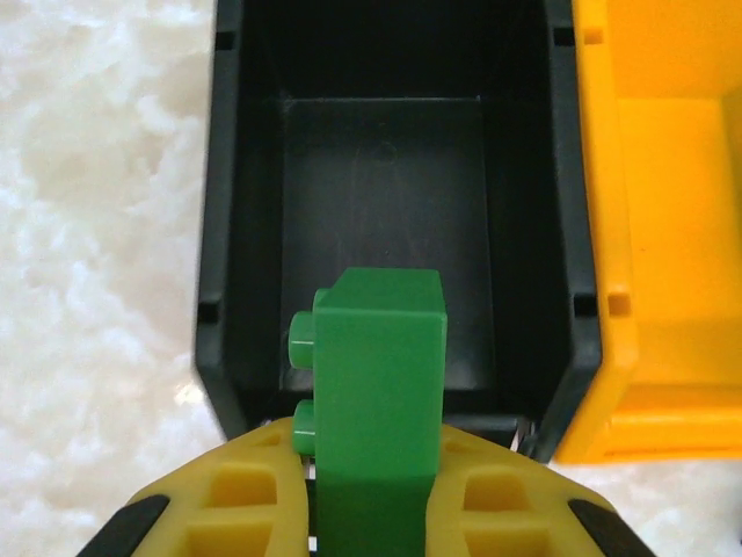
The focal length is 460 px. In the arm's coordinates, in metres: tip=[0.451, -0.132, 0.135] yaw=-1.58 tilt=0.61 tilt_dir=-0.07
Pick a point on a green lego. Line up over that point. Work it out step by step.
Green lego: pixel (383, 371)
Going straight down, the gripper lands at: (355, 396)
Error right in the picture ~ 0.000 m
Error up in the picture ~ 0.017 m
Picture right, in the arm's axes = (cos(yaw), sin(yaw)) = (cos(-1.58), sin(-1.58)) = (-0.009, -1.000)
Picture up, in the arm's axes = (-sin(yaw), cos(yaw)) = (1.000, -0.009)
Move = error right * picture right + error up * picture up = 0.000 * (-0.009, -1.000) + 0.017 * (1.000, -0.009) = (0.017, 0.000) m
Target = tip + move = (0.451, -0.132) + (0.017, 0.000) = (0.468, -0.132) m
Length of the move = sqrt(0.017**2 + 0.000**2) = 0.017 m
Lined up before moving (within 0.02 m)? 0.017 < 0.02, so yes
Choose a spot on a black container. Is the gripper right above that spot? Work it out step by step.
Black container: pixel (222, 232)
Going straight down, the gripper lands at: (355, 396)
Error right in the picture ~ -0.044 m
Error up in the picture ~ 0.056 m
Picture right, in the arm's axes = (cos(yaw), sin(yaw)) = (cos(-1.58), sin(-1.58)) = (-0.009, -1.000)
Picture up, in the arm's axes = (-sin(yaw), cos(yaw)) = (1.000, -0.009)
Move = error right * picture right + error up * picture up = -0.044 * (-0.009, -1.000) + 0.056 * (1.000, -0.009) = (0.056, 0.043) m
Target = tip + move = (0.451, -0.132) + (0.056, 0.043) = (0.507, -0.089) m
Length of the move = sqrt(0.056**2 + 0.043**2) = 0.071 m
Lined up (within 0.02 m)? 0.071 >= 0.02, so no
